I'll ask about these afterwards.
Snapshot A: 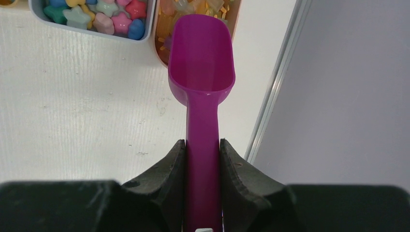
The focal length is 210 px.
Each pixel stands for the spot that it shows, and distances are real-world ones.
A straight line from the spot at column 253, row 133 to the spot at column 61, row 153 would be 31.8 cm long.
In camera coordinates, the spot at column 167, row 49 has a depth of 25.1 cm.
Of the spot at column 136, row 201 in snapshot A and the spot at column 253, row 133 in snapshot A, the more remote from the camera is the spot at column 253, row 133 in snapshot A.
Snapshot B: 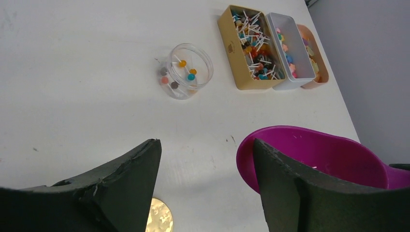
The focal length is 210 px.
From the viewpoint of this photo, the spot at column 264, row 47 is 53.4 cm away.
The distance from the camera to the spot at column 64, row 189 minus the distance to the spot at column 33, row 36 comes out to -24.8 cm.
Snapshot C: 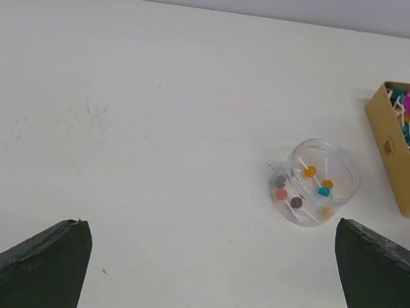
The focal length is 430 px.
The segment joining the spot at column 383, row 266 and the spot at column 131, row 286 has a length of 34.4 cm.
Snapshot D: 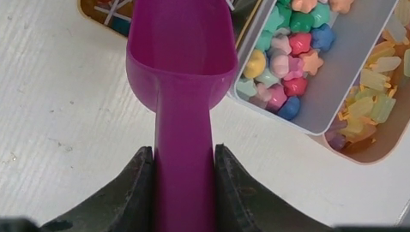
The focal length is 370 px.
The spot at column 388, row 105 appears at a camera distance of 36.8 cm.
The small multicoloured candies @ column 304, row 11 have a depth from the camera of 32.0 cm.
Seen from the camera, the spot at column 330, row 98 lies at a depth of 31.6 cm.
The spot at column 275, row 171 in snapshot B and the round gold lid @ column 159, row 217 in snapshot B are 26.9 cm apart.
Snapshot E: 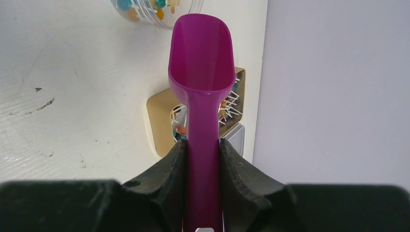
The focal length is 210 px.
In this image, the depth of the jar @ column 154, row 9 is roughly 24.1 cm.
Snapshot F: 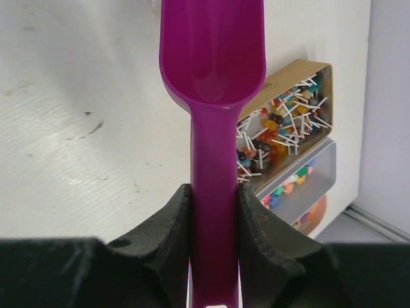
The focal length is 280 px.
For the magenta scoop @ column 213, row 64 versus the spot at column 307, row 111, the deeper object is the spot at column 307, row 111.
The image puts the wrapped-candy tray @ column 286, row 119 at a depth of 40.6 cm.
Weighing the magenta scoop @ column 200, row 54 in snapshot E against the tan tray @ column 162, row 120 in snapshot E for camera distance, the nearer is the magenta scoop.
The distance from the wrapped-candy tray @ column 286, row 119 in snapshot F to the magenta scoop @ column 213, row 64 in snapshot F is 27.8 cm.
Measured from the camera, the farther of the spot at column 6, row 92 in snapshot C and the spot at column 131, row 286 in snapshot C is the spot at column 6, row 92 in snapshot C.
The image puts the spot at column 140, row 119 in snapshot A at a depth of 30.4 cm.
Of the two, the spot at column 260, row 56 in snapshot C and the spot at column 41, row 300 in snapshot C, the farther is the spot at column 260, row 56 in snapshot C.
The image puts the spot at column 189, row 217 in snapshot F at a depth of 11.3 cm.
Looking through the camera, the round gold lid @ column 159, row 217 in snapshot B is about 31.2 cm away.
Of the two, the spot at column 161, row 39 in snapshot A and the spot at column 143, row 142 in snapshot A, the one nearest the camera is the spot at column 161, row 39 in snapshot A.
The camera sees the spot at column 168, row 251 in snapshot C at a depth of 44.0 cm.
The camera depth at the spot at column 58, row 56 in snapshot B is 31.7 cm.
